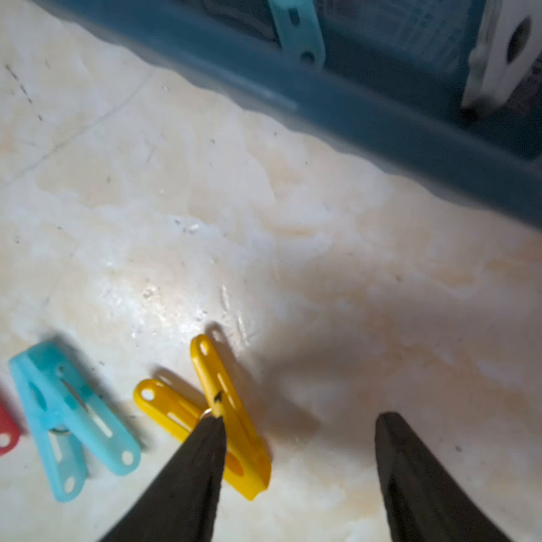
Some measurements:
<question>With left and right reversed by mistake, which of the yellow clothespin at (175, 413) or the blue clothespin at (69, 416) would be picked as 'the one on the left'?</question>
<answer>the yellow clothespin</answer>
<question>To widen the gap between the blue clothespin at (69, 416) and the yellow clothespin at (175, 413), which way in the picture should the blue clothespin at (69, 416) be slid, left or right?</question>
<answer>left</answer>
